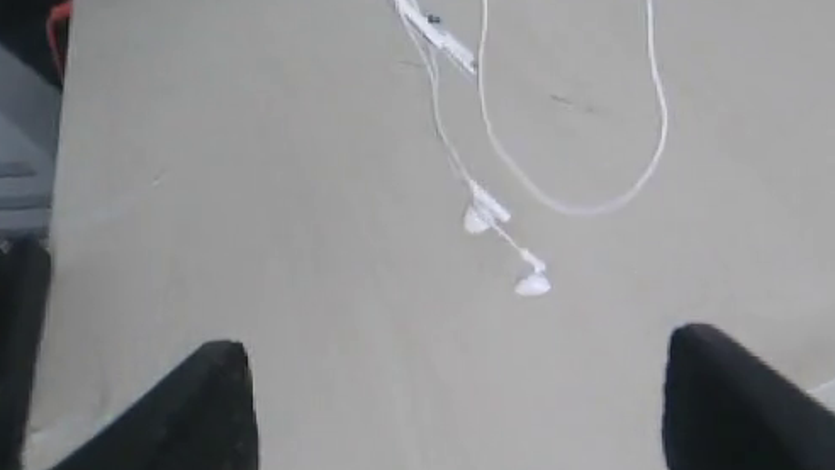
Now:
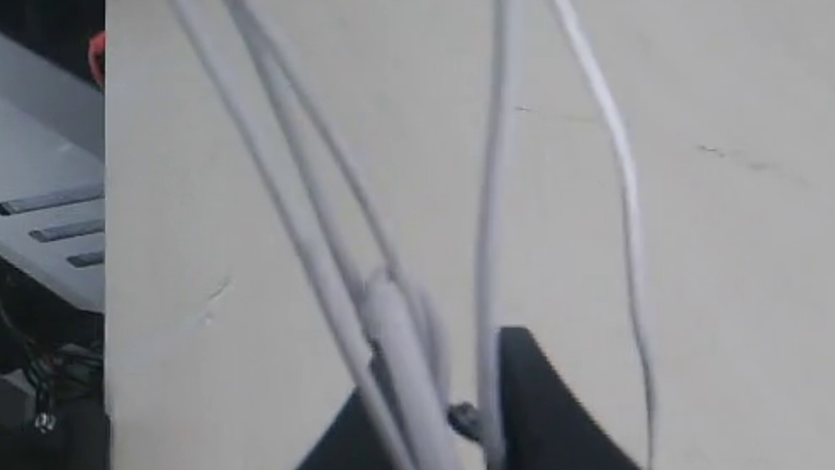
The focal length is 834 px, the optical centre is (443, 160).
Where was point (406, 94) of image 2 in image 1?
[332, 51]
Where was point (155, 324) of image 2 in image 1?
[98, 200]
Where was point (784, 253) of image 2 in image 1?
[597, 161]
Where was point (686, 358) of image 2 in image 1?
[517, 223]
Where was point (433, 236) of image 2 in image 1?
[340, 146]
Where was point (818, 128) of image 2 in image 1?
[635, 86]
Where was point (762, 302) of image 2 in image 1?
[576, 190]
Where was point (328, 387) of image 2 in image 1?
[242, 241]
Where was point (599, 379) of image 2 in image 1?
[453, 235]
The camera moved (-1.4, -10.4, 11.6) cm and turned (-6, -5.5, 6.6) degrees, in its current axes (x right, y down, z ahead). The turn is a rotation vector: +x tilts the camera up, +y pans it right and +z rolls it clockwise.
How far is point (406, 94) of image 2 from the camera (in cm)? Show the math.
Match in image 1: (332, 51)
Lens distortion: small
Without the rotation = (332, 51) rotated by (6, 5.5, -6.6) degrees = (394, -29)
Disparity in y = -29 - 94 = -123 px
Pixels from centre = -29 - 160 = -189 px
Depth = (focal length * move down - pixels from centre * move ahead) / disparity = (834 * (-10.4) - (-189) * 11.6) / (-123) = (-8673.6 - (-2192.4)) / (-123) = -6481.2 / (-123) = 52.7 cm
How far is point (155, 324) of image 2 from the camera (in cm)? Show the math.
Match in image 1: (98, 200)
Lens distortion: small
Without the rotation = (98, 200) rotated by (6, 5.5, -6.6) degrees = (190, 146)
Disparity in y = 146 - 324 = -178 px
Pixels from centre = 146 - 160 = -14 px
Depth = (focal length * move down - pixels from centre * move ahead) / disparity = (834 * (-10.4) - (-14) * 11.6) / (-178) = (-8673.6 - (-162.4)) / (-178) = -8511.2 / (-178) = 47.8 cm
